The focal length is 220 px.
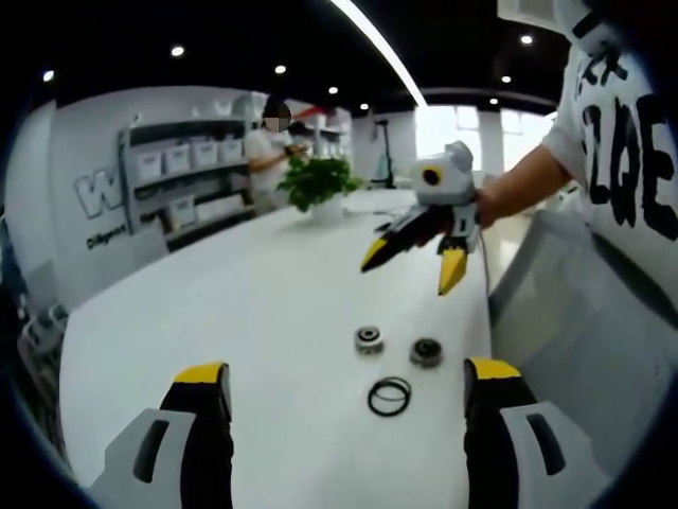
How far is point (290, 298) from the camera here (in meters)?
0.427

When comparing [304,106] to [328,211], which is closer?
[328,211]

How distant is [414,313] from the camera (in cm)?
34.8

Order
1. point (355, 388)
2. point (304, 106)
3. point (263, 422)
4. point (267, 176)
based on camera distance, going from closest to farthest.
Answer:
point (263, 422)
point (355, 388)
point (267, 176)
point (304, 106)

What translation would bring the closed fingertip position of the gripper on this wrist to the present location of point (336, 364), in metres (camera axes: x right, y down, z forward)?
(-0.013, 0.076, 0.152)

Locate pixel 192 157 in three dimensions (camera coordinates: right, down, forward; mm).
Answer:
(-1527, -1030, 1721)

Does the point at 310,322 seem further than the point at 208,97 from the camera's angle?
No

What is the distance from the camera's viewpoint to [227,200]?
236.5 centimetres

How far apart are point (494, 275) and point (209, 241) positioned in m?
1.973

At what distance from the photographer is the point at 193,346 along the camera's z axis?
299 mm

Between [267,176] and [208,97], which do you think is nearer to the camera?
[267,176]

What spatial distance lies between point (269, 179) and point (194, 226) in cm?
107.0

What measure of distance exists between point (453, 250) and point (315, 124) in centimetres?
385.7

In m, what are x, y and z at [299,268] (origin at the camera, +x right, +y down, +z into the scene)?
(-0.111, 0.023, 0.554)

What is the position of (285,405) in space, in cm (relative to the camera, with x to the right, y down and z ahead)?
(-6.6, 16.4, 21.0)

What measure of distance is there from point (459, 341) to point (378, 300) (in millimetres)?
163

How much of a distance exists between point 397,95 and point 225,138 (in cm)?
380.9

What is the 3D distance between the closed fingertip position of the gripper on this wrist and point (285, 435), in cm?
14.8

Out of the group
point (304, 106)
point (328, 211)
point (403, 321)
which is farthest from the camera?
point (304, 106)

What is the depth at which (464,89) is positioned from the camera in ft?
9.931

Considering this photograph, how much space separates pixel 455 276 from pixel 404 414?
153 millimetres

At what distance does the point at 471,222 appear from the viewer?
0.232m

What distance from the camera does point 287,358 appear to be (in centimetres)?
28.1

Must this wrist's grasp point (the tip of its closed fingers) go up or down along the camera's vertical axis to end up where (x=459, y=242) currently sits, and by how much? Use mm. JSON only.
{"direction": "up", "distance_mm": 78}

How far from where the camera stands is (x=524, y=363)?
0.195 meters

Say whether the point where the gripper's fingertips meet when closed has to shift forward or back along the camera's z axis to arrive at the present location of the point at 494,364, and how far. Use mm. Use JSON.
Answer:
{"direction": "back", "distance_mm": 31}

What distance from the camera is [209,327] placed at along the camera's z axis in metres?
0.349
